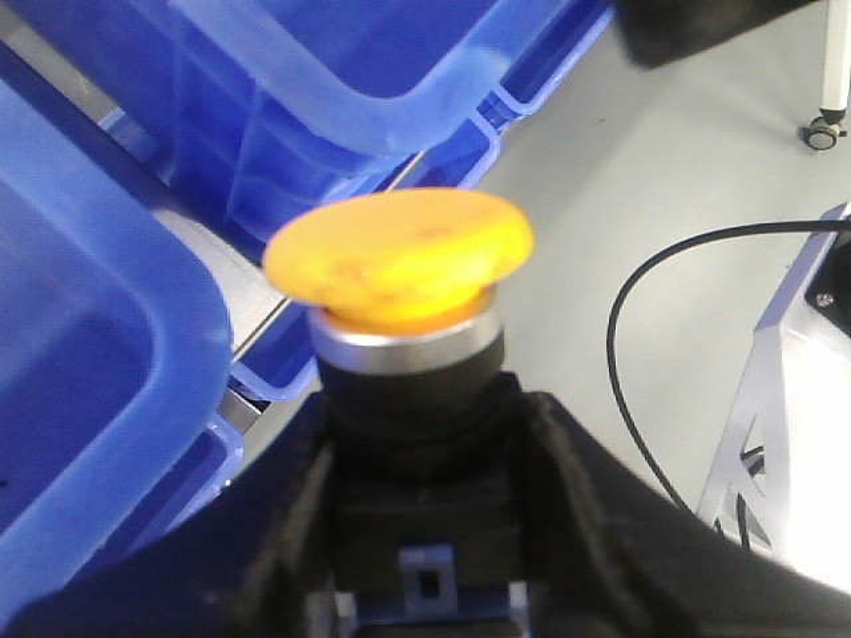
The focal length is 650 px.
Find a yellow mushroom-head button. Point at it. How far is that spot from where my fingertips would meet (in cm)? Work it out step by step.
Where the fingertips would meet: at (423, 478), depth ≈ 11.6 cm
Yellow mushroom-head button: at (399, 258), depth ≈ 9.2 cm
Forward = object depth − fingertip depth = 9.2 − 11.6 = -2.4 cm
Right of the fingertips ≈ -0.3 cm
Down from the fingertips ≈ -3.8 cm
Total distance = √(forward² + right² + down²) = √((-2.4)² + (-0.3)² + (-3.8)²) = 4.5 cm
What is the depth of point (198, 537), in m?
0.070
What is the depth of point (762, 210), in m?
1.268
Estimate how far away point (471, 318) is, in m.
0.097
